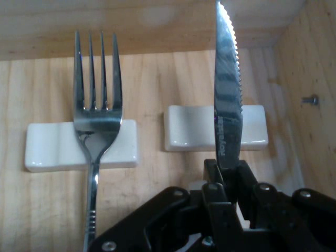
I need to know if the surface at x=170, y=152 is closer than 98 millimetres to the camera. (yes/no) No.
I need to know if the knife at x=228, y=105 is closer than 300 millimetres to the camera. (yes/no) Yes.
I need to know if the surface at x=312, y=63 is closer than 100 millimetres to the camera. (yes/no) No.
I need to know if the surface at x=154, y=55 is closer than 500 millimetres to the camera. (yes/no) Yes.
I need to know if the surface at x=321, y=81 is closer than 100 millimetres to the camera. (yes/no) No.
